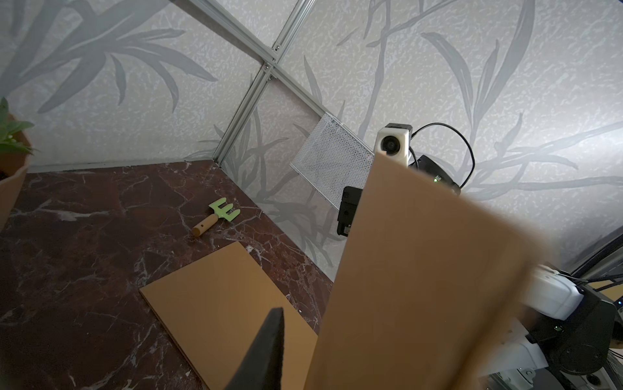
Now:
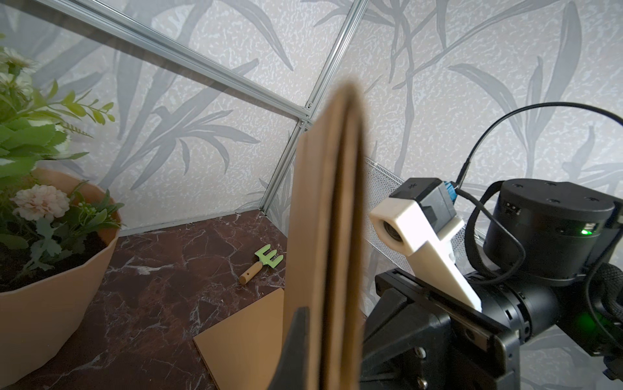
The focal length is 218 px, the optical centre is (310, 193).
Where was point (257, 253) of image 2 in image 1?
[211, 205]
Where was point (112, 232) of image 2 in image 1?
[18, 159]
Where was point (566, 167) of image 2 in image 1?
[496, 146]
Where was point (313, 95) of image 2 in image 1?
[283, 36]
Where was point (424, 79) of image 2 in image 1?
[398, 41]
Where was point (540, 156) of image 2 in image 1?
[480, 135]
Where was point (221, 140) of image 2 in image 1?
[169, 68]
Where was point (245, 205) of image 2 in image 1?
[196, 154]
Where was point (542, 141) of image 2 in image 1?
[484, 121]
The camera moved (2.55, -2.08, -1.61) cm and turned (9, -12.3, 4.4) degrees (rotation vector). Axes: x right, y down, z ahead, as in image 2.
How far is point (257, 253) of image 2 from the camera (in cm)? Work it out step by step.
Match in image 1: (211, 205)
Lens distortion: small
Without the rotation = (211, 205) rotated by (-9, 12.3, -4.4) degrees = (264, 244)
Disparity in y = 244 − 253 = -9 px, too small to triangulate
Depth ≈ 64.2 cm
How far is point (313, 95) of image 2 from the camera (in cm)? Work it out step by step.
Match in image 1: (283, 36)
Lens distortion: small, but non-square pixels can throw off triangulation
Depth ≈ 77.9 cm
